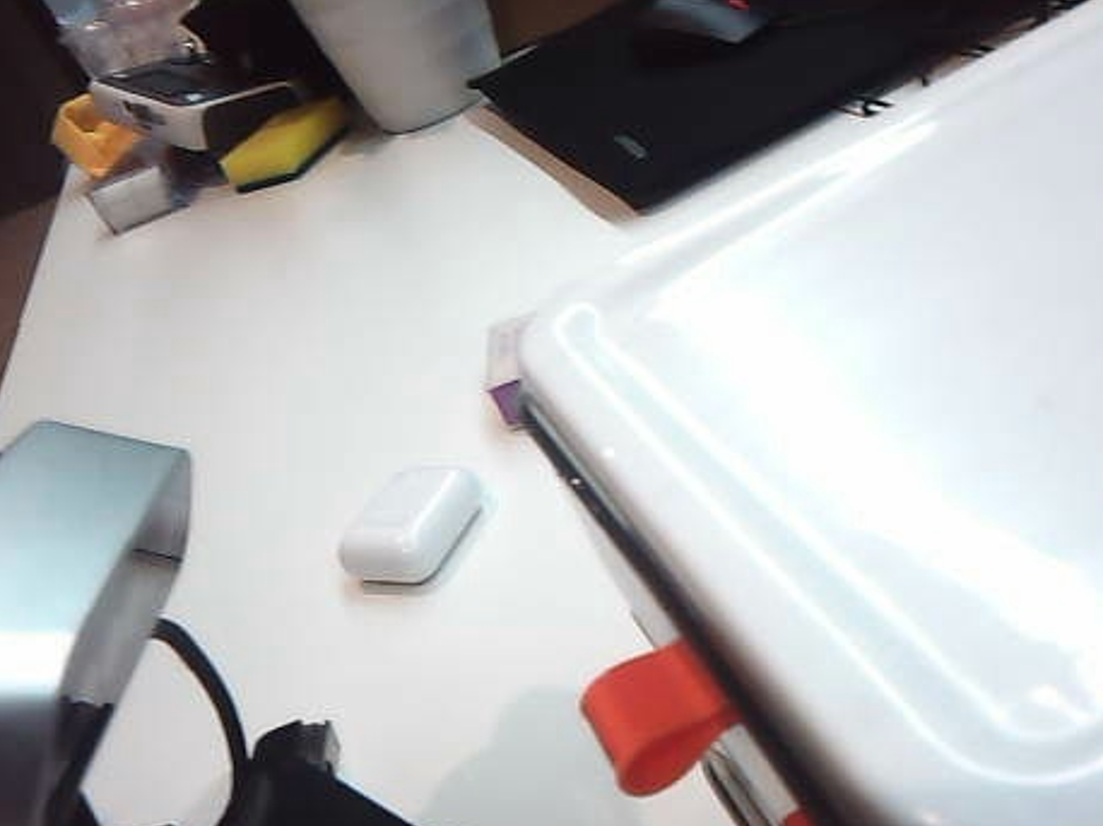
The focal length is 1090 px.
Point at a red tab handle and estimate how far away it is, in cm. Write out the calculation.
Location: (656, 709)
Endpoints: (620, 665), (689, 766)
Span in pixels = √((689 − 620)² + (766 − 665)²) = 122 px
Real span ≈ 1.6 cm
Distance = focal length × real span ÷ span in pixels = 1090 × 1.6 ÷ 122 = 14.3 cm
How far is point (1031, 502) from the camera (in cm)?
11.0
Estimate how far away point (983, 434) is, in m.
0.121
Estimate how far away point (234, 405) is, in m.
0.610
